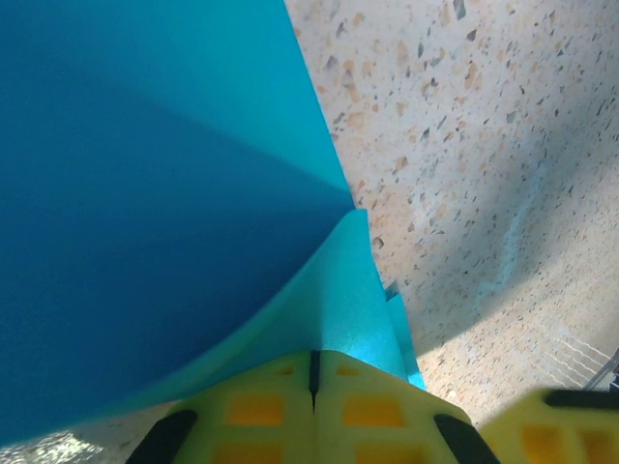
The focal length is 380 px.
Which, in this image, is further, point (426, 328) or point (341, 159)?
point (426, 328)

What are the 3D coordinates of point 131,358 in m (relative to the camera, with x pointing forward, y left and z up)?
(0.063, 0.030, -0.021)

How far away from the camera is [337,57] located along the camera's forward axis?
0.063 meters

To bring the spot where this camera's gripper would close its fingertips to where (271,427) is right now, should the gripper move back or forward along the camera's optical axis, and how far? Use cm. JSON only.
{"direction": "back", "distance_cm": 3.3}

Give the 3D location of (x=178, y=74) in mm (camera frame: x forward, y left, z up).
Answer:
(49, 17, 21)

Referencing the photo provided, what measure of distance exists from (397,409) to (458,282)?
0.233ft

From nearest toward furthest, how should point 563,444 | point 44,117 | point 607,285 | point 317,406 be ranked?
point 44,117, point 317,406, point 563,444, point 607,285

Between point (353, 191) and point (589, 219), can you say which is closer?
point (353, 191)

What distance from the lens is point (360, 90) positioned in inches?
2.71

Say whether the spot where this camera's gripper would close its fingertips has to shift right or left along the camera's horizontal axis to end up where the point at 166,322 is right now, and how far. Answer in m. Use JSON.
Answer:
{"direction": "left", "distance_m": 0.025}

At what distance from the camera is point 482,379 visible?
0.614 feet

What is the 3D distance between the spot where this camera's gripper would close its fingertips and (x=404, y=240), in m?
0.040

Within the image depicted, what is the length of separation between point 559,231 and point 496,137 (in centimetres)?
9.0

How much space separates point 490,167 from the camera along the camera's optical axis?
10.8 cm

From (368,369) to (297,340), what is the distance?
0.67 inches

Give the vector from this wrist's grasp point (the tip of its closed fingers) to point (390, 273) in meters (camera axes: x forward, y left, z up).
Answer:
(0.006, -0.020, 0.023)

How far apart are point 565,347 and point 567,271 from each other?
4.67 inches

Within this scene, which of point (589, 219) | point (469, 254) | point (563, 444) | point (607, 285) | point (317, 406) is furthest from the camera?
point (607, 285)

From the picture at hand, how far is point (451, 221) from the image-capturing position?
0.107 metres

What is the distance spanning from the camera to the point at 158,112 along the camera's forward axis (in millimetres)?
50

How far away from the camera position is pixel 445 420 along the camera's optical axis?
0.061 metres

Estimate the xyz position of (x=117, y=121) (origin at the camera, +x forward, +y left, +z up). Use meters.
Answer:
(0.048, 0.025, 0.014)

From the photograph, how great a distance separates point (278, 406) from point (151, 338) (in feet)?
0.083

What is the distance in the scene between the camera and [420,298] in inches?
4.51

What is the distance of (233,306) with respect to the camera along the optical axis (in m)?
0.071

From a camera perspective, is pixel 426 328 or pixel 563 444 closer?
pixel 563 444

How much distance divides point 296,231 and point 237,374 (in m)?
0.032
